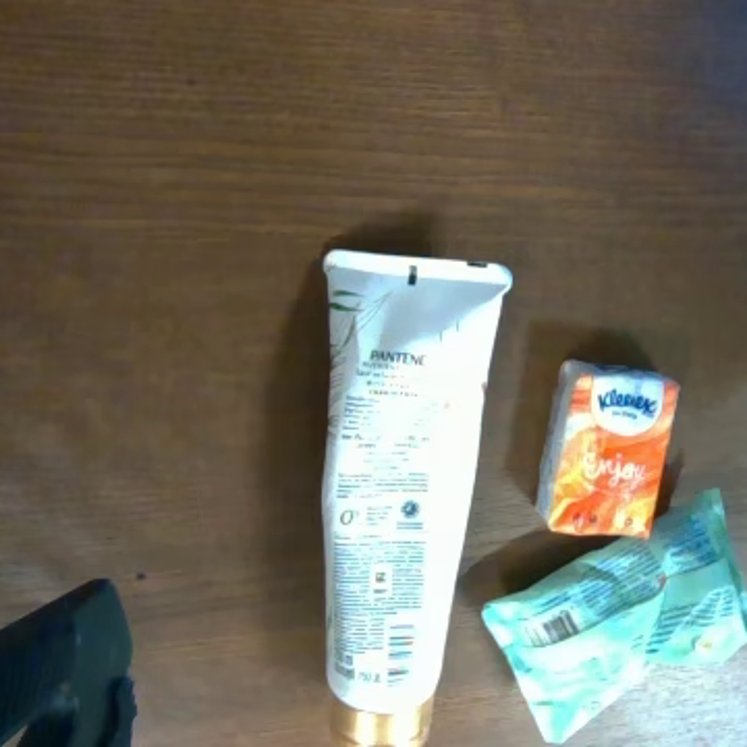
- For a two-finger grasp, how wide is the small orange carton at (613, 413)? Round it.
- Around 0.05 m, I'd say.
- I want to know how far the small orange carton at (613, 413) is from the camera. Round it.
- 0.29 m, roughly.
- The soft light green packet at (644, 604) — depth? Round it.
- Estimated at 0.31 m.
